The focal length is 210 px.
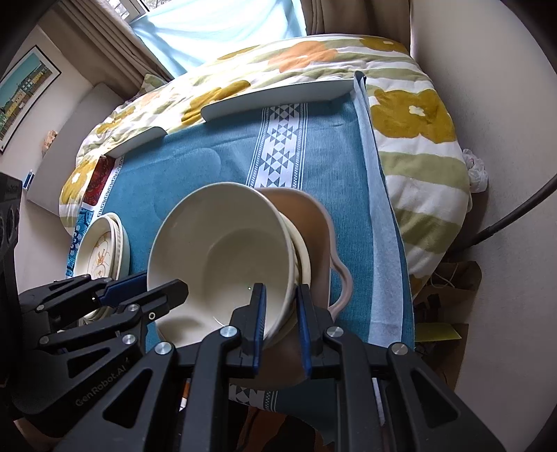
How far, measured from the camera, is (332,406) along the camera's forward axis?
131 millimetres

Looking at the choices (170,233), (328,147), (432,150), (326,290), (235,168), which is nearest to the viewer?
(326,290)

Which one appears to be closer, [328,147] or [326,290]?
[326,290]

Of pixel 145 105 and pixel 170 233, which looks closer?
pixel 170 233

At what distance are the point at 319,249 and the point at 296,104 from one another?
0.219m

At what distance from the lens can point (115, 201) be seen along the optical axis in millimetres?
332

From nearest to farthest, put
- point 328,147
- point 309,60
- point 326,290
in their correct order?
1. point 326,290
2. point 328,147
3. point 309,60

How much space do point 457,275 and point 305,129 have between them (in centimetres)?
51.6

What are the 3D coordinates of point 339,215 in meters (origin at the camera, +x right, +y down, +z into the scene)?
(0.054, -0.019, 0.185)

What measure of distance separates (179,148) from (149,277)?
0.820ft

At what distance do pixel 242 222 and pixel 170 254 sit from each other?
0.202ft

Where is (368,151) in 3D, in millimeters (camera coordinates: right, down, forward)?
(79, -75, 167)

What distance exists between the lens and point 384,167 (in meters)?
0.356

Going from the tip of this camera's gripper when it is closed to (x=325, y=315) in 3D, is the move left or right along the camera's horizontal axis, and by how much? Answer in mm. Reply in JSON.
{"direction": "right", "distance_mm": 20}

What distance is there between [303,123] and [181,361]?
0.259m

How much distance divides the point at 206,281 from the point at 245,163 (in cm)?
14.8

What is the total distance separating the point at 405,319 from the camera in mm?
107

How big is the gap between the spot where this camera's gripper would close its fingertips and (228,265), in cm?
4.8

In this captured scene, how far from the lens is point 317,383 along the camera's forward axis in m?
0.143

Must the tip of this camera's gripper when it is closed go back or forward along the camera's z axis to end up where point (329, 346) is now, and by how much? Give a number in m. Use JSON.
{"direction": "back", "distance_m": 0.057}

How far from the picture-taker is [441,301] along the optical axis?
0.489 m

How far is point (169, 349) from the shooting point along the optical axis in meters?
0.063

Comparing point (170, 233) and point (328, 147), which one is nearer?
point (170, 233)

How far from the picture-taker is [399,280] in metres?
0.119

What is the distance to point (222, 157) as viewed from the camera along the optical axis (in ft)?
0.841

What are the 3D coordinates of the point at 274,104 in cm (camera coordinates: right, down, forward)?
(-0.6, -18.3, 25.7)

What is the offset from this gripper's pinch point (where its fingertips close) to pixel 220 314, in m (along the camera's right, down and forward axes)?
(-0.045, 0.023, 0.021)
